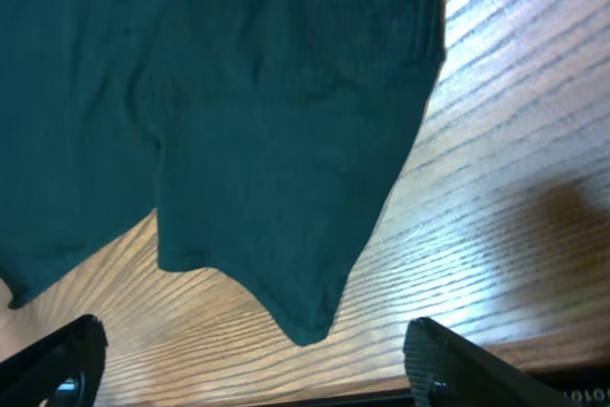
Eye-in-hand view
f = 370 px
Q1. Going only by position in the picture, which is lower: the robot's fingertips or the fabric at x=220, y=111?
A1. the robot's fingertips

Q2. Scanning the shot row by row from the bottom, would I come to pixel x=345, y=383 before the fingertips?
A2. yes

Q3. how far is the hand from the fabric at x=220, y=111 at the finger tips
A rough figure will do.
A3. 17 centimeters

